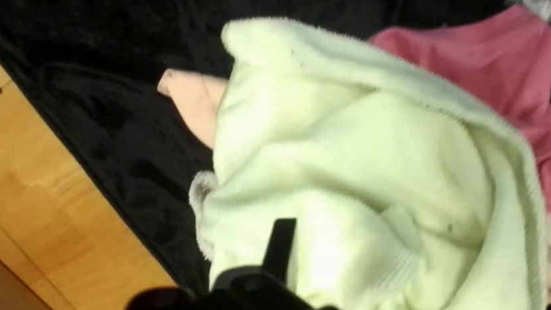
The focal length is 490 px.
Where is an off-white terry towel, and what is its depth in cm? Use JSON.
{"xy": [363, 150], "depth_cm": 25.2}
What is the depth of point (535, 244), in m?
0.260
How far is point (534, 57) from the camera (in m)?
0.315
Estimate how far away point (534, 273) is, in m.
0.261
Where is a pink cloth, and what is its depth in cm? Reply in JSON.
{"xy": [492, 54], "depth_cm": 31.6}
